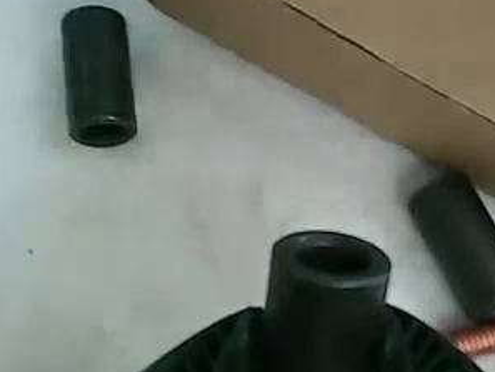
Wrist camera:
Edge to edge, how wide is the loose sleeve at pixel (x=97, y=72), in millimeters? 17 mm
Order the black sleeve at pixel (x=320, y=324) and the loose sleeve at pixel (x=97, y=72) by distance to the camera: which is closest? the black sleeve
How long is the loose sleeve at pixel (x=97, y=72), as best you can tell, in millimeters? 40 mm
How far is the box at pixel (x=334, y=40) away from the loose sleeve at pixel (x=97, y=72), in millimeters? 69 mm
